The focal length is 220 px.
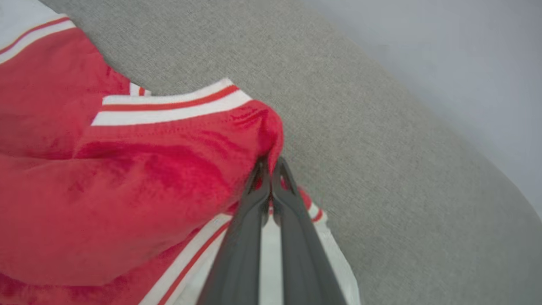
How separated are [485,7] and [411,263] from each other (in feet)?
0.991

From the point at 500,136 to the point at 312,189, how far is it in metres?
0.390

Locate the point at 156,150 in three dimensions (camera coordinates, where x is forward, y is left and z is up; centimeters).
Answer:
(13.1, 7.1, 0.1)

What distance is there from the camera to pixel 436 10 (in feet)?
0.882

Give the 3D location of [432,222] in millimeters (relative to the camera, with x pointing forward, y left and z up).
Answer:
(198, -151, -65)

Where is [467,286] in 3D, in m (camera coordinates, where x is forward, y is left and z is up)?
(0.196, -0.188, -0.129)

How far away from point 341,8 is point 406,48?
0.394ft

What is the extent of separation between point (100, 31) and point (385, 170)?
0.879 feet

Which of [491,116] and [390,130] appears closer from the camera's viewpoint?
[390,130]

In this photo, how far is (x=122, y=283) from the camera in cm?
12.7

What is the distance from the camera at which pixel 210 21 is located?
190 millimetres

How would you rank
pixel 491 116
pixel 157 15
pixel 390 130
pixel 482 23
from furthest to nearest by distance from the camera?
pixel 491 116, pixel 482 23, pixel 390 130, pixel 157 15

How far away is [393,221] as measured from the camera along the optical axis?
0.188m

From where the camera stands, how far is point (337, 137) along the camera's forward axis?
19.1cm

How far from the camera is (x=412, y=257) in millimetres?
186

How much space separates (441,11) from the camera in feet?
0.874

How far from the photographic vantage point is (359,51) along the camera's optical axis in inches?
9.08

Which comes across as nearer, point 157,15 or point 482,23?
point 157,15

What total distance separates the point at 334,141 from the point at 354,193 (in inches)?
1.86

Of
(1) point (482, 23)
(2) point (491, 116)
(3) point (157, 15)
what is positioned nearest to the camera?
(3) point (157, 15)

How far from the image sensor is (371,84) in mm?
220

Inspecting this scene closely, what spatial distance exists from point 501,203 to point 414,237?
14.1 cm

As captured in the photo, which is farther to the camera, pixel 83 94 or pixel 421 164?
pixel 421 164
